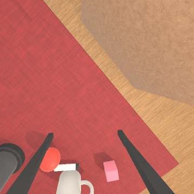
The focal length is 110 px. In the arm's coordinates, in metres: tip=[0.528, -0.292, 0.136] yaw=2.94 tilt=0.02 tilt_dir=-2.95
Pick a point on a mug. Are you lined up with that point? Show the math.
Mug: at (72, 183)
Spot straight below the gripper: (83, 102)
Gap right in the image ≈ -0.039 m
Gap up in the image ≈ -0.214 m
Image right, in the arm's axes = (cos(yaw), sin(yaw)) = (cos(2.94), sin(2.94)) = (-0.980, 0.200)
Image up, in the arm's axes = (-sin(yaw), cos(yaw)) = (-0.200, -0.980)
Move = gap right * image right + gap up * image up = -0.039 * (-0.980, 0.200) + (-0.214) * (-0.200, -0.980) = (0.081, 0.202) m
New position = tip + move = (0.528, -0.292) + (0.081, 0.202) = (0.609, -0.090) m
Length of the move = sqrt(0.081^2 + 0.202^2) = 0.218 m
Lined up (within 0.02 m)? 0.218 >= 0.02, so no
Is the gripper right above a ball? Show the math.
Ball: at (50, 160)
Spot straight below the gripper: (83, 102)
Gap right in the image ≈ -0.088 m
Gap up in the image ≈ -0.133 m
Image right, in the arm's axes = (cos(yaw), sin(yaw)) = (cos(2.94), sin(2.94)) = (-0.980, 0.200)
Image up, in the arm's axes = (-sin(yaw), cos(yaw)) = (-0.200, -0.980)
Move = gap right * image right + gap up * image up = -0.088 * (-0.980, 0.200) + (-0.133) * (-0.200, -0.980) = (0.113, 0.113) m
New position = tip + move = (0.528, -0.292) + (0.113, 0.113) = (0.641, -0.179) m
Length of the move = sqrt(0.113^2 + 0.113^2) = 0.160 m
Lined up (within 0.02 m)? 0.160 >= 0.02, so no
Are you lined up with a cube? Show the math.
Cube: at (111, 171)
Spot straight below the gripper: (83, 102)
Gap right in the image ≈ 0.070 m
Gap up in the image ≈ -0.194 m
Image right, in the arm's axes = (cos(yaw), sin(yaw)) = (cos(2.94), sin(2.94)) = (-0.980, 0.200)
Image up, in the arm's axes = (-sin(yaw), cos(yaw)) = (-0.200, -0.980)
Move = gap right * image right + gap up * image up = 0.070 * (-0.980, 0.200) + (-0.194) * (-0.200, -0.980) = (-0.030, 0.204) m
New position = tip + move = (0.528, -0.292) + (-0.030, 0.204) = (0.498, -0.088) m
Length of the move = sqrt((-0.030)^2 + 0.204^2) = 0.206 m
Lined up (within 0.02 m)? 0.206 >= 0.02, so no
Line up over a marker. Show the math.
Marker: at (67, 167)
Spot straight below the gripper: (83, 102)
Gap right in the image ≈ -0.054 m
Gap up in the image ≈ -0.193 m
Image right, in the arm's axes = (cos(yaw), sin(yaw)) = (cos(2.94), sin(2.94)) = (-0.980, 0.200)
Image up, in the arm's axes = (-sin(yaw), cos(yaw)) = (-0.200, -0.980)
Move = gap right * image right + gap up * image up = -0.054 * (-0.980, 0.200) + (-0.193) * (-0.200, -0.980) = (0.092, 0.178) m
New position = tip + move = (0.528, -0.292) + (0.092, 0.178) = (0.620, -0.114) m
Length of the move = sqrt(0.092^2 + 0.178^2) = 0.200 m
Lined up before the move (within 0.02 m)? 0.200 >= 0.02, so no
